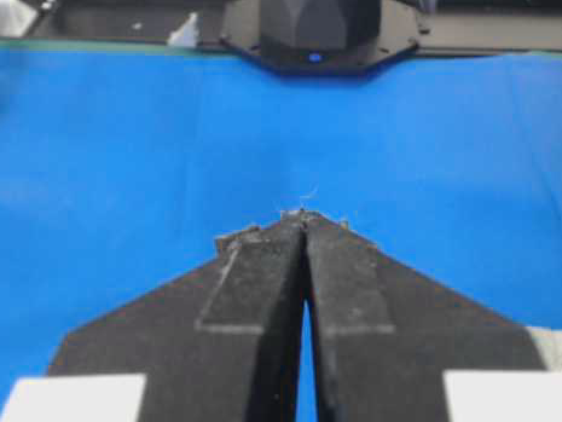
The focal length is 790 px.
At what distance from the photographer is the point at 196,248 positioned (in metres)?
0.558

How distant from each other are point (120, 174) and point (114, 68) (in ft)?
0.585

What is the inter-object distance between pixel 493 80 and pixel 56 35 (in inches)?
17.83

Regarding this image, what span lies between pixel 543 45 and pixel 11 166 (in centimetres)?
55.5

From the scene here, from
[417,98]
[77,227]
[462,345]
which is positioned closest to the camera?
[462,345]

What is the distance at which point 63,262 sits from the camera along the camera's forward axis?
0.544m

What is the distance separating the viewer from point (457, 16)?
0.889 m

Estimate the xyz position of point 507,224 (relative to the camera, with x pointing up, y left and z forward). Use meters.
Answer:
(-0.010, -0.171, 0.589)

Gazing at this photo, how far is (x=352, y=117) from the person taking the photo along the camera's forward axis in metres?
0.704

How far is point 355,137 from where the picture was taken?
0.678 m

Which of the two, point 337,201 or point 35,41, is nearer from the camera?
point 337,201

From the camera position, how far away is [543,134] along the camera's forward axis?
0.690 metres

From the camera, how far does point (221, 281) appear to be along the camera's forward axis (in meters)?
0.103

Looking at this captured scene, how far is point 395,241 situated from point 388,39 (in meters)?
0.299

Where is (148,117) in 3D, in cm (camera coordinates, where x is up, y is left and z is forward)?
(8.2, 11.7, 69.6)

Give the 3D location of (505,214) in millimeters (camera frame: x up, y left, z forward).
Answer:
(-3, -173, 598)

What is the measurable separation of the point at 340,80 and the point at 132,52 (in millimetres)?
212

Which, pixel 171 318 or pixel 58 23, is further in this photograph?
pixel 58 23

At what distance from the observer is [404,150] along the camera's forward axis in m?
0.663

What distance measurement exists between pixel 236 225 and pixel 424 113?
234 mm

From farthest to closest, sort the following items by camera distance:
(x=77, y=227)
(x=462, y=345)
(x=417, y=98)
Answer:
(x=417, y=98) > (x=77, y=227) > (x=462, y=345)

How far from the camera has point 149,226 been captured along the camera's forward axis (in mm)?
577

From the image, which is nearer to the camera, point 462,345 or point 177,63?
point 462,345
